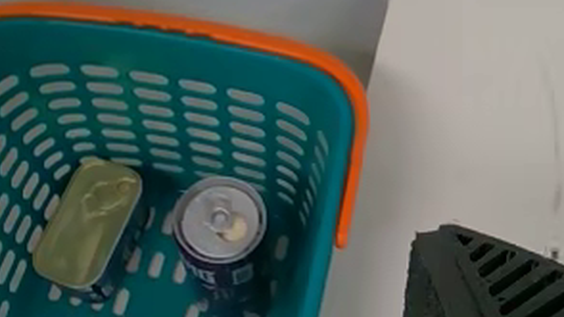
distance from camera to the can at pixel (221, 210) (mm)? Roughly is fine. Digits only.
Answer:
445
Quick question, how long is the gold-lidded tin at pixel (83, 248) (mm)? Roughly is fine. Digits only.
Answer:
105
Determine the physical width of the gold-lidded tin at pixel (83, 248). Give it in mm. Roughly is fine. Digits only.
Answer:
64
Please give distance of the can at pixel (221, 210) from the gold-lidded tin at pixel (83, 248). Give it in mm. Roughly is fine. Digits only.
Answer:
152
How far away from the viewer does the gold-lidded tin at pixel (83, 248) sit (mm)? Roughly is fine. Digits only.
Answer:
551
